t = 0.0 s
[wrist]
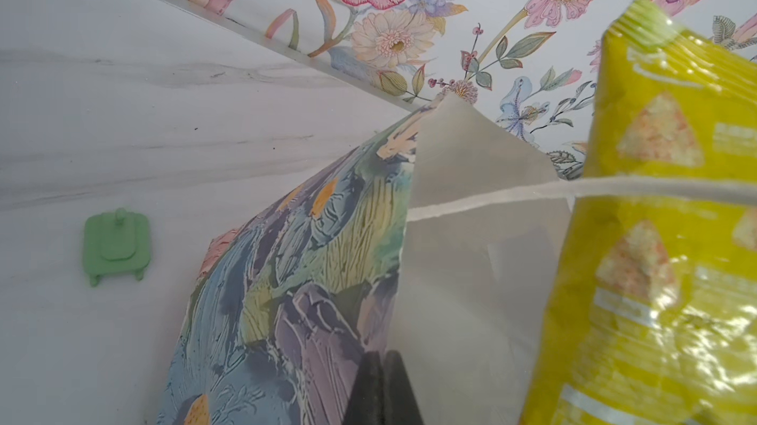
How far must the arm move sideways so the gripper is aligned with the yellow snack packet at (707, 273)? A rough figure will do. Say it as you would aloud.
eight centimetres right
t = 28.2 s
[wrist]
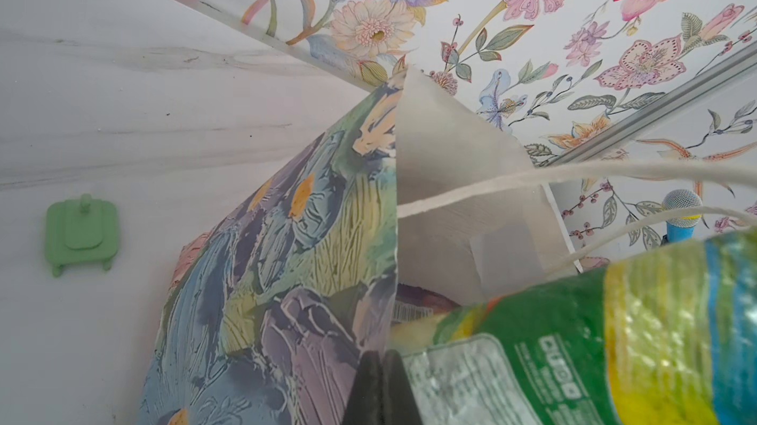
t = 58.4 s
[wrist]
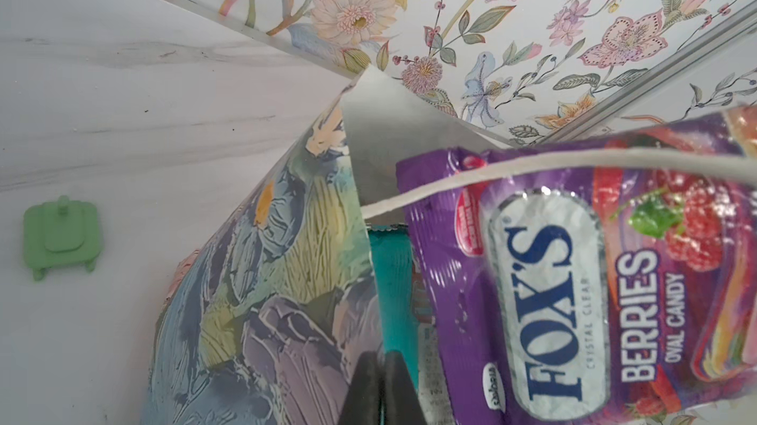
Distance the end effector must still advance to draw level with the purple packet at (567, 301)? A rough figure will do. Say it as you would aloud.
three centimetres
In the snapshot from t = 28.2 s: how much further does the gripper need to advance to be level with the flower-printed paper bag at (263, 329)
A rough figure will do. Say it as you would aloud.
three centimetres
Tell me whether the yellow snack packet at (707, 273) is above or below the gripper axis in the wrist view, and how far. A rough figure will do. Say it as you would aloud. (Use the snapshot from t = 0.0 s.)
three centimetres up
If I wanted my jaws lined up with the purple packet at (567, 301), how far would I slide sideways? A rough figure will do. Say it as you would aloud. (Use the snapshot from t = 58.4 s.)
seven centimetres right
